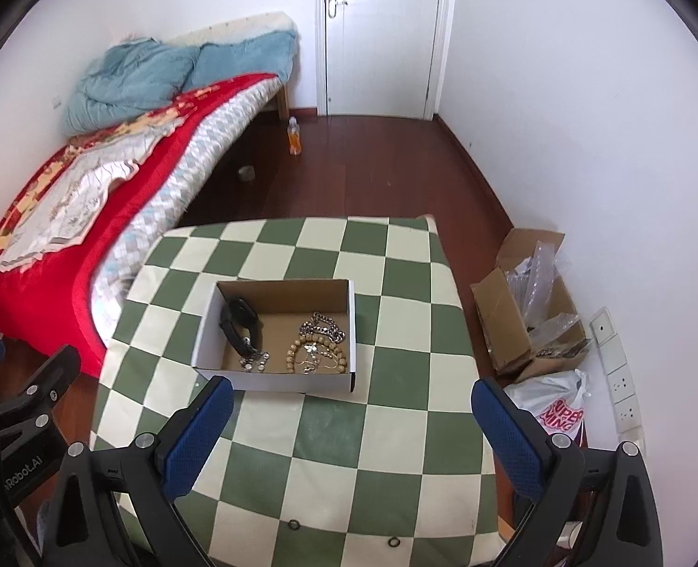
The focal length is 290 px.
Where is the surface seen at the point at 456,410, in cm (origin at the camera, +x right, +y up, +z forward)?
(13.6, -15.9, 31.8)

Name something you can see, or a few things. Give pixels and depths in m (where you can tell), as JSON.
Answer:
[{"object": "wooden bead bracelet", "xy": [317, 353]}, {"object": "small cardboard box", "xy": [350, 327], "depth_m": 0.310}, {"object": "white bag", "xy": [559, 407], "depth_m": 0.521}, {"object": "white door", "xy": [380, 46]}, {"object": "silver chain", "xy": [324, 327]}, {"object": "green-and-cream checked table", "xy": [335, 446], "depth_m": 0.294}]

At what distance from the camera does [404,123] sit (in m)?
2.00

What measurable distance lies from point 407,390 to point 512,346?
1.685 feet

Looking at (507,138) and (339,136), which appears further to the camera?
(339,136)

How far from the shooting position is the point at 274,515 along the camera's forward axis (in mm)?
237

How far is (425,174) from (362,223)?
1164 mm

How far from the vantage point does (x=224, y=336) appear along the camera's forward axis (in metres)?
0.36

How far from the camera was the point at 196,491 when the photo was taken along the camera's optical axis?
0.24m

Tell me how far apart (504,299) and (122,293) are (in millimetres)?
948

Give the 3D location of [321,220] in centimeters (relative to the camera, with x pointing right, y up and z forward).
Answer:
(-5.1, 11.9, 53.0)

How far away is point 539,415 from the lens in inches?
22.17

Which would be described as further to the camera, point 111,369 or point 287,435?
point 111,369

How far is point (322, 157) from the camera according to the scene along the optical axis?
1581 mm

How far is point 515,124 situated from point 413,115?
4.229 ft

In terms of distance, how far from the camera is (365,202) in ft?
4.28

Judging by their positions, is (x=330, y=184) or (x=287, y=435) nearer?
(x=287, y=435)

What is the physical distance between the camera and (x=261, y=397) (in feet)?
1.07
